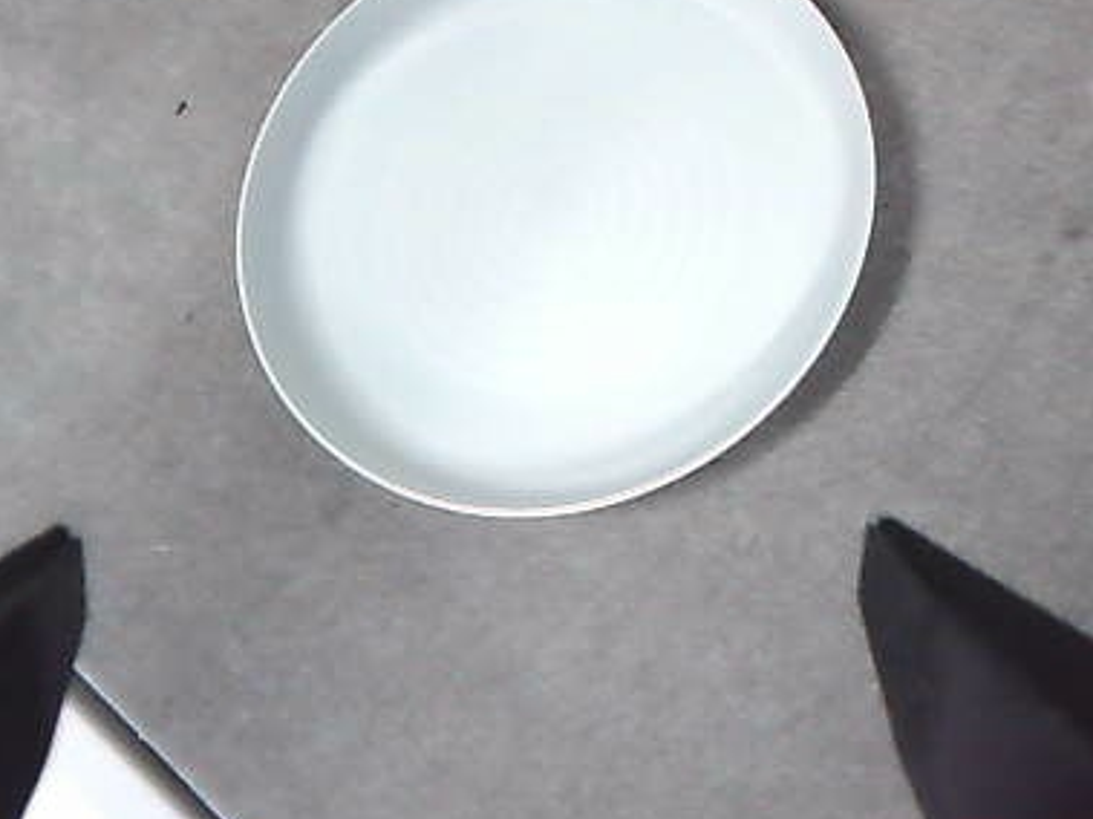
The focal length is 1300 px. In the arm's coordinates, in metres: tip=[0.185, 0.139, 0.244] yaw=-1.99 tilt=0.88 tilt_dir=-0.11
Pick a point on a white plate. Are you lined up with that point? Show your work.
White plate: pixel (555, 211)
Where the gripper would land if lowered straight down: (790, 766)
Offset right in the picture ≈ -0.050 m
Offset up in the picture ≈ 0.151 m
Picture right, in the arm's axes = (cos(yaw), sin(yaw)) = (cos(-1.99), sin(-1.99)) = (-0.407, -0.913)
Picture up, in the arm's axes = (-sin(yaw), cos(yaw)) = (0.913, -0.407)
Move = offset right · picture right + offset up · picture up = -0.050 · (-0.407, -0.913) + 0.151 · (0.913, -0.407) = (0.158, -0.016) m
Target = tip + move = (0.185, 0.139) + (0.158, -0.016) = (0.343, 0.123) m
Distance to move = √(0.158² + (-0.016)²) = 0.159 m
Lined up (within 0.02 m)? 0.159 ≥ 0.02, so no
